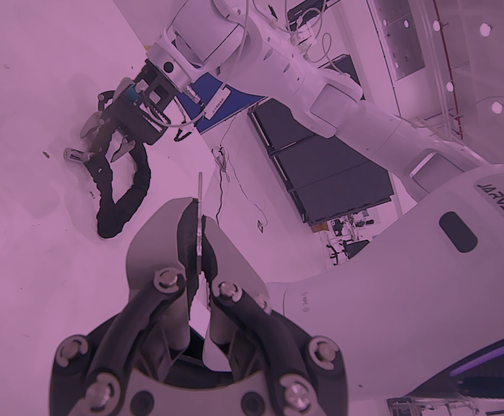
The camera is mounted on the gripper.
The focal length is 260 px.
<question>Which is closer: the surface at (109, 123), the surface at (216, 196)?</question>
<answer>the surface at (109, 123)</answer>
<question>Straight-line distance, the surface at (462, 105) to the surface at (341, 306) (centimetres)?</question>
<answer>660.8 cm</answer>
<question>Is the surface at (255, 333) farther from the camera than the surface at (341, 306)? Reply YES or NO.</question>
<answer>NO</answer>
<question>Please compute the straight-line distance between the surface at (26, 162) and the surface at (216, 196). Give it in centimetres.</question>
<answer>218.6 cm</answer>
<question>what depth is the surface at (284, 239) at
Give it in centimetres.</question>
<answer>403.2 cm</answer>
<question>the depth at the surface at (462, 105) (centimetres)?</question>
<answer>543.3 cm</answer>
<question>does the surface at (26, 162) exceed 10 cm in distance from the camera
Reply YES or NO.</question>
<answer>YES</answer>
